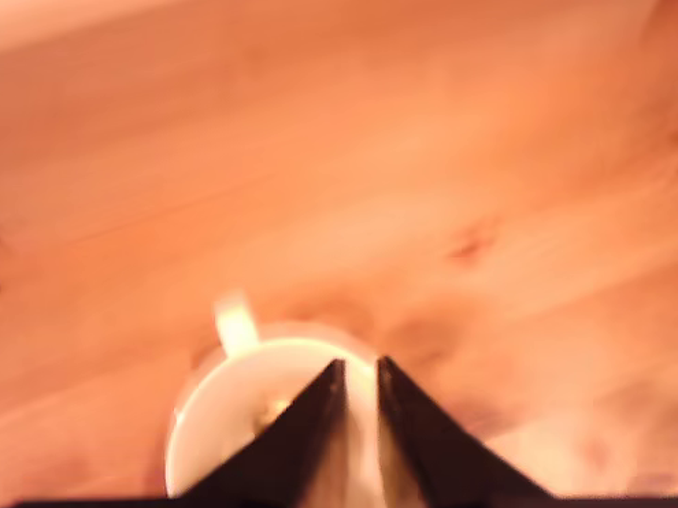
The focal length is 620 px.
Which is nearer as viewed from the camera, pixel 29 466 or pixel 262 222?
pixel 29 466

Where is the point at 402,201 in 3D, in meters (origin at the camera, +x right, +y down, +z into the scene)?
(0.036, -0.030, 0.350)

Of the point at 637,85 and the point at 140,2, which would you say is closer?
the point at 140,2

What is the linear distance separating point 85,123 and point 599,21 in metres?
0.290

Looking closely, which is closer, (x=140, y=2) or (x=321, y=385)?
(x=321, y=385)

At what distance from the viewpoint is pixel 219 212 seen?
1.151 ft

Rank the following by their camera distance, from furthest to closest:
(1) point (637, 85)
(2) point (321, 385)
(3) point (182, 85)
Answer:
1. (1) point (637, 85)
2. (3) point (182, 85)
3. (2) point (321, 385)

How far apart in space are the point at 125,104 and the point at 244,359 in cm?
12.9

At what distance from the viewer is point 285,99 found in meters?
0.312

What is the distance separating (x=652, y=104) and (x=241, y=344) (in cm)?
28.9

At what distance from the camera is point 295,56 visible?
28.9 centimetres

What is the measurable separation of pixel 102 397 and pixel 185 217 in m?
0.106

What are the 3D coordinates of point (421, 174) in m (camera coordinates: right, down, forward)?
(0.048, -0.046, 0.358)

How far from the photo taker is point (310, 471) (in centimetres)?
8.4

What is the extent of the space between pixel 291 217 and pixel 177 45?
12.0 cm

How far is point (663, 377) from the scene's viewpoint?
0.302m

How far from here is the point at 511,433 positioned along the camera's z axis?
293mm

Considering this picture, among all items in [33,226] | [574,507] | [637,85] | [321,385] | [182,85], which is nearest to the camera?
[574,507]

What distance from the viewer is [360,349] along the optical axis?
1.027 feet

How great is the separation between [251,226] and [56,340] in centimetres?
11.7

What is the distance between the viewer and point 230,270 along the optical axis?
0.336m

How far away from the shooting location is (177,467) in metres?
0.220

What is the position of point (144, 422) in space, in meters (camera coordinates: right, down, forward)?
(-0.094, 0.082, 0.302)
